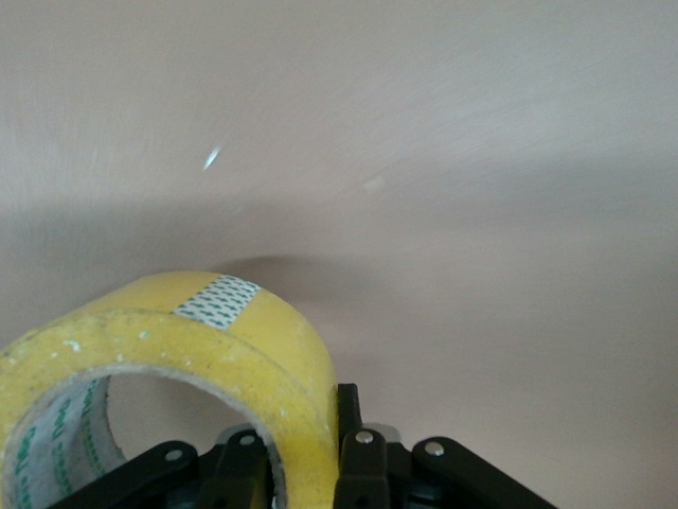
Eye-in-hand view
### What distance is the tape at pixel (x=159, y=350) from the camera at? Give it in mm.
107 millimeters

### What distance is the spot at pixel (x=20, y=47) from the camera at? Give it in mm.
157 millimeters

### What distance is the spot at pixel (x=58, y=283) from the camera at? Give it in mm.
176 millimeters

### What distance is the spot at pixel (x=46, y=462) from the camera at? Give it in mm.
132 millimeters

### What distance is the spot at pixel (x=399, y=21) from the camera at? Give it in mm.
164 millimeters

